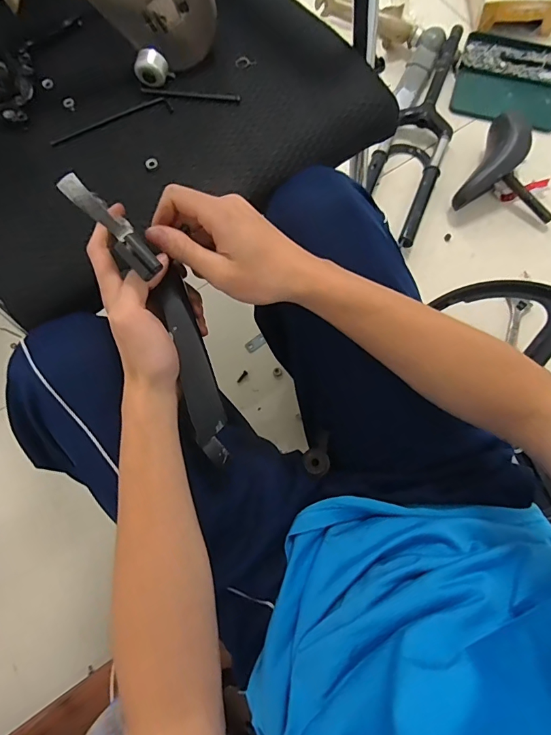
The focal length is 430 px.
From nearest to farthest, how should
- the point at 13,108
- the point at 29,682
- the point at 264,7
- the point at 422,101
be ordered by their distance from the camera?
the point at 13,108
the point at 264,7
the point at 29,682
the point at 422,101

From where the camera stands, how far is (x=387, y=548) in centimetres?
39.0

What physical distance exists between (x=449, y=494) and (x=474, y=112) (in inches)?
38.25

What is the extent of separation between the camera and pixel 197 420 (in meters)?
0.341

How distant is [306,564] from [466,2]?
1409mm

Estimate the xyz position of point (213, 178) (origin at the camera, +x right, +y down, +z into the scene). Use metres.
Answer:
(-0.065, -0.196, 0.443)

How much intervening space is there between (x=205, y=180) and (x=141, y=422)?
27.0 cm

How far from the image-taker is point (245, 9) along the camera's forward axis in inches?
20.39

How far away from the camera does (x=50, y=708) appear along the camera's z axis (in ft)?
1.788

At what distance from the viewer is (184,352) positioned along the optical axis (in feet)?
1.104

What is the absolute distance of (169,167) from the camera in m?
0.445

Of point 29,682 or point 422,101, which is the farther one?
point 422,101

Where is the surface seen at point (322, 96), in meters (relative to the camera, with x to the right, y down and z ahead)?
(0.051, -0.295, 0.464)

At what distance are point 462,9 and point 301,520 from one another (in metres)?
1.372

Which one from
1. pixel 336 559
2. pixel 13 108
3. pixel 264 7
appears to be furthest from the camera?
pixel 264 7

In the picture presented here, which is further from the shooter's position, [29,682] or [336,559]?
[29,682]

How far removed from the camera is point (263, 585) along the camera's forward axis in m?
0.395

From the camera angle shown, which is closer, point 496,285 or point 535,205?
point 496,285

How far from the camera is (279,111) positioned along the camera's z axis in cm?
46.1

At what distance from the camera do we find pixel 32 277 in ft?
1.364

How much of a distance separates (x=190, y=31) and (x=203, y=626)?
582 millimetres

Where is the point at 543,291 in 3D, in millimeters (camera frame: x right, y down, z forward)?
(446, -126, 715)

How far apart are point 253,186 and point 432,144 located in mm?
730
